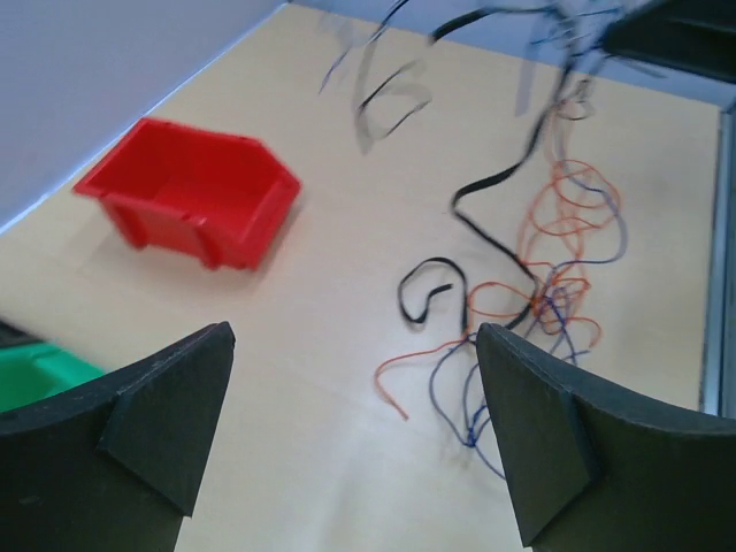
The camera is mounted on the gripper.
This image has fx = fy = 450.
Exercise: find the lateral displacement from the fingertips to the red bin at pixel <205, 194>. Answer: Left by 185 millimetres
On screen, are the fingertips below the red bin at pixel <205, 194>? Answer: Yes
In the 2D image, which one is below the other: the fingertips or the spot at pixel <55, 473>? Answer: The spot at pixel <55, 473>
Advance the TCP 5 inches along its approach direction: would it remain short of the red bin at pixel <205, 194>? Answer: Yes
